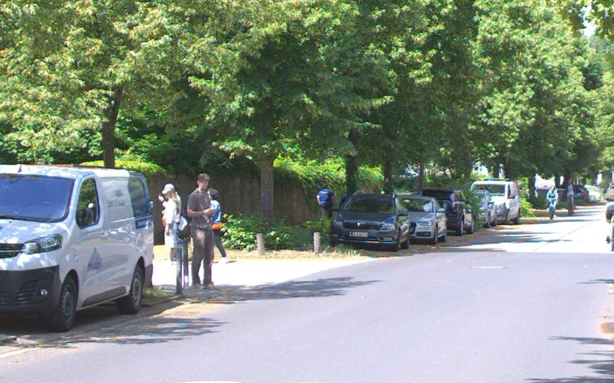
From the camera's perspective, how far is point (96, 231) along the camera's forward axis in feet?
73.3

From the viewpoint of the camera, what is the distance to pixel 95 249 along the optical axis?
73.1 ft

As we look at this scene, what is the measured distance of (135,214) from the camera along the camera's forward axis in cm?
2414

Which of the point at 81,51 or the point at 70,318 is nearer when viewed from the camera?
the point at 70,318

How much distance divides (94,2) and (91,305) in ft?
16.5

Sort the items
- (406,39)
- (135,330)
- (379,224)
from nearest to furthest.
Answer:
1. (135,330)
2. (379,224)
3. (406,39)

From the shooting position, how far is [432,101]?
181 feet

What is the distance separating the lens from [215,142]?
53364 millimetres

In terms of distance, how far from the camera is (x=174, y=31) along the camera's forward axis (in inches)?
1009

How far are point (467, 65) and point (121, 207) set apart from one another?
31431 millimetres

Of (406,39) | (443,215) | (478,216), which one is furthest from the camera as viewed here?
(478,216)

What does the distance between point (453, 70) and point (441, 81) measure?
374cm

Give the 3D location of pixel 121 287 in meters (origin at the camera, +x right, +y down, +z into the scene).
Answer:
(-2.28, 1.18, 23.52)

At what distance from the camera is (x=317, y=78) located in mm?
44417

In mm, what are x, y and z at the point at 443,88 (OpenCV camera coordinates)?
(4069, -3052, 56654)

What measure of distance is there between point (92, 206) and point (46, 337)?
7.95ft

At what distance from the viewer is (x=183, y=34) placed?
25053 millimetres

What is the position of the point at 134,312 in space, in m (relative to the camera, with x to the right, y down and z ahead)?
(-2.21, 1.55, 24.49)

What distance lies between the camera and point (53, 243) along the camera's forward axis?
21734 mm

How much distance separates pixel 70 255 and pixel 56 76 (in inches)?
185

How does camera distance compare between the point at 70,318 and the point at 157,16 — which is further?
the point at 157,16

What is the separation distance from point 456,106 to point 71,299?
42.3 meters

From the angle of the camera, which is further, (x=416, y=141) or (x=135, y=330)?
(x=416, y=141)
